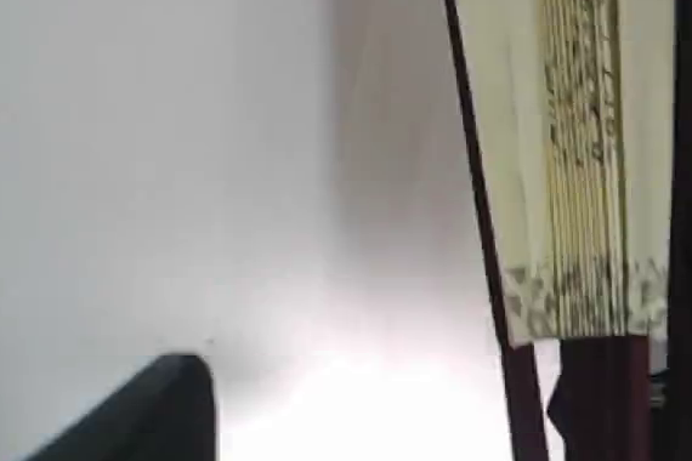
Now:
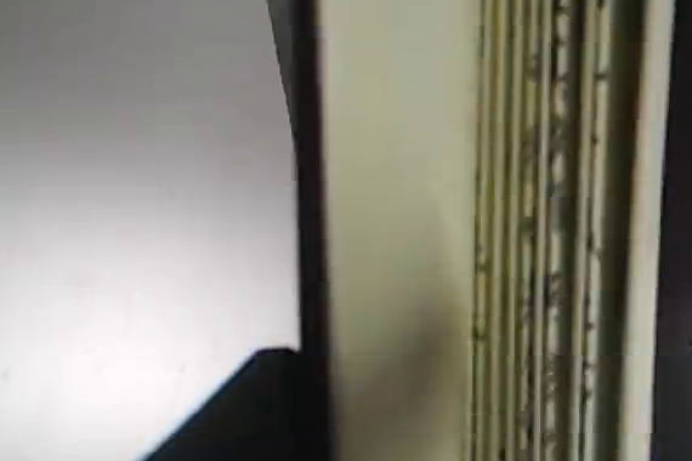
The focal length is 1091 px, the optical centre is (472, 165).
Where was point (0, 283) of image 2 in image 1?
[359, 259]
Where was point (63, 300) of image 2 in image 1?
[400, 286]
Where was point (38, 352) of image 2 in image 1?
[384, 324]
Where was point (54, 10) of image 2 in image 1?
[389, 47]
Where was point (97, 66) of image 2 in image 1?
[418, 96]
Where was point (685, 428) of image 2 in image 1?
on the gripper
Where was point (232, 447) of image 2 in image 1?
on the gripper
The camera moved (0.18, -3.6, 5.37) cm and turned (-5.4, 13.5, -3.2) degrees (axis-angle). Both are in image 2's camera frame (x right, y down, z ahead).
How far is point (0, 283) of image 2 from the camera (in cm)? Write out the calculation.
Match in image 1: (359, 259)
Lens distortion: small
With the camera's turn undone = (359, 259) rotated by (5.4, -13.5, 3.2) degrees = (86, 144)
Disparity in y = 144 − 283 = -139 px
Pixels from centre = 144 − 165 = -21 px
Depth = (focal length × move down − pixels from centre × move ahead) ÷ disparity = (1091 × (-3.6) − (-21) × 5.37) ÷ (-139) = (-3927.6 − (-112.77)) ÷ (-139) = -3814.83 ÷ (-139) = 27.4 cm
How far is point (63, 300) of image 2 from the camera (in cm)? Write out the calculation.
Match in image 1: (400, 286)
Lens distortion: small
With the camera's turn undone = (400, 286) rotated by (5.4, -13.5, 3.2) degrees = (130, 174)
Disparity in y = 174 − 300 = -126 px
Pixels from centre = 174 − 165 = 9 px
Depth = (focal length × move down − pixels from centre × move ahead) ÷ disparity = (1091 × (-3.6) − 9 × 5.37) ÷ (-126) = (-3927.6 − 48.33) ÷ (-126) = -3975.93 ÷ (-126) = 31.6 cm
